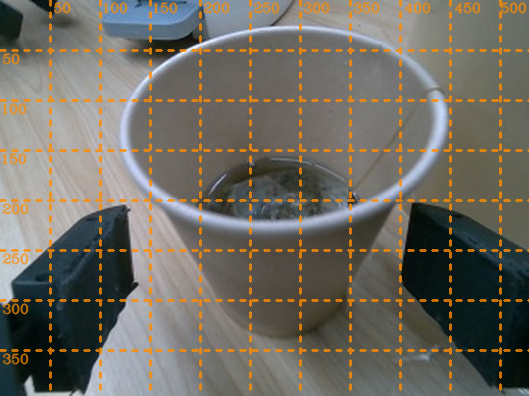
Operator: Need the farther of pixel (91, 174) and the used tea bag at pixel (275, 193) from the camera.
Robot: Pixel (91, 174).
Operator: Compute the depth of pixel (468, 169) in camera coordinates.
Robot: 126 mm.
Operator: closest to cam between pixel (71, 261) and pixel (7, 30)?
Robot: Pixel (71, 261).
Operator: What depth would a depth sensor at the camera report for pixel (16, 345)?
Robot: 53 mm.
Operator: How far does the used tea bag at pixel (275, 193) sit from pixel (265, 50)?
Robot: 38 mm.
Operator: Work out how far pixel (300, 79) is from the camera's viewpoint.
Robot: 98 mm.
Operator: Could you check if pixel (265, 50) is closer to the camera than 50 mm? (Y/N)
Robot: N.
